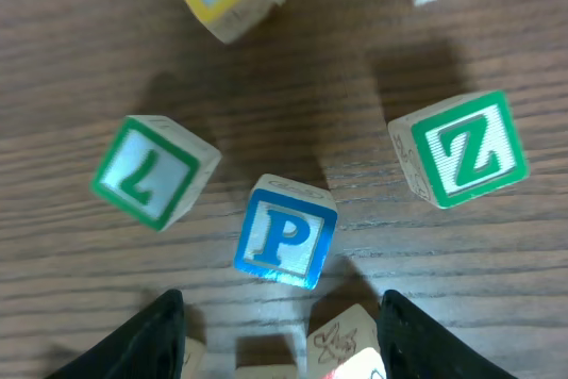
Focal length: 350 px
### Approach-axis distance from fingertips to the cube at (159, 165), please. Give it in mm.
Approximately 35 mm

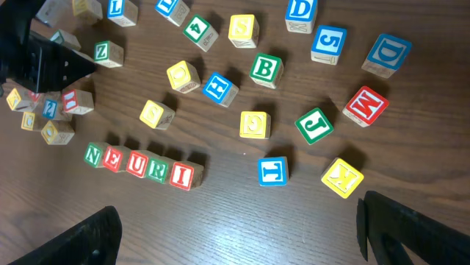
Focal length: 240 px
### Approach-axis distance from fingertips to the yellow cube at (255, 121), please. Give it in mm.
Approximately 183 mm

